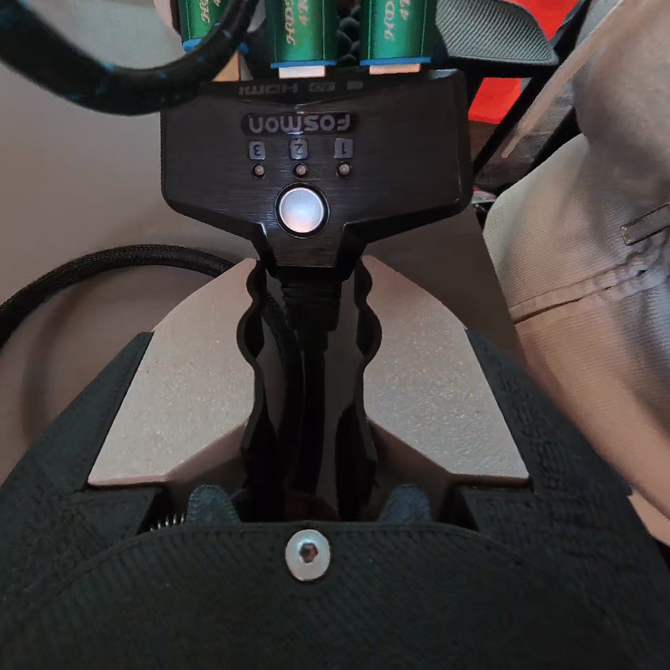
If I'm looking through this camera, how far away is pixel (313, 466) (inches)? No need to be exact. 6 inches, roughly.
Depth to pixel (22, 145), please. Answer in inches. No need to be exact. Depth: 7 inches.
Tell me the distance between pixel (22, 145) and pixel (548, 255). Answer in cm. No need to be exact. ~28 centimeters
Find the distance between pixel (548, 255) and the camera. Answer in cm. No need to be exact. About 21 centimeters from the camera.
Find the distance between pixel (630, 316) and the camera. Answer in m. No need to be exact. Looks like 0.18 meters.
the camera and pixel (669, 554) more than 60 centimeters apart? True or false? false
